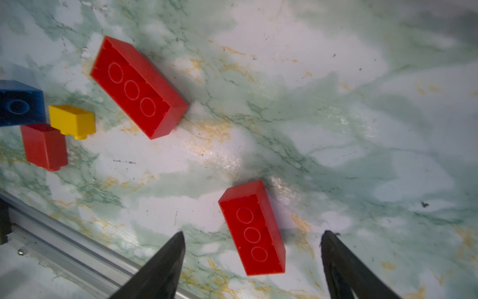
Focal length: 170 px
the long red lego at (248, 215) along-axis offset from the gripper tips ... 2.7 centimeters
